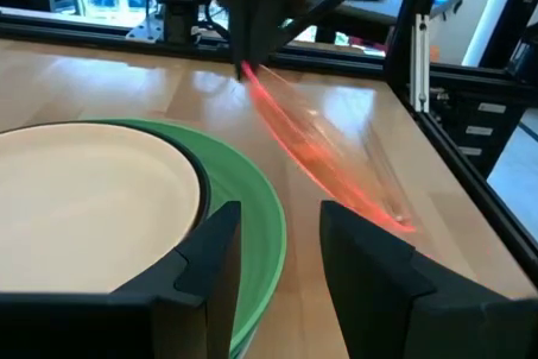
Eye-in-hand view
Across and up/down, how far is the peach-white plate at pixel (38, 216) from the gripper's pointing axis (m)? Left 0.157 m, down 0.083 m.
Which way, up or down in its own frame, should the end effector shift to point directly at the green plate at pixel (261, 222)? Down.
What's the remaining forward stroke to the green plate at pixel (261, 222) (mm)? 139 mm.
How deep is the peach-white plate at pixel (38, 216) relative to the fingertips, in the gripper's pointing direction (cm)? 14.3 cm.
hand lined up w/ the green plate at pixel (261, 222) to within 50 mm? No.
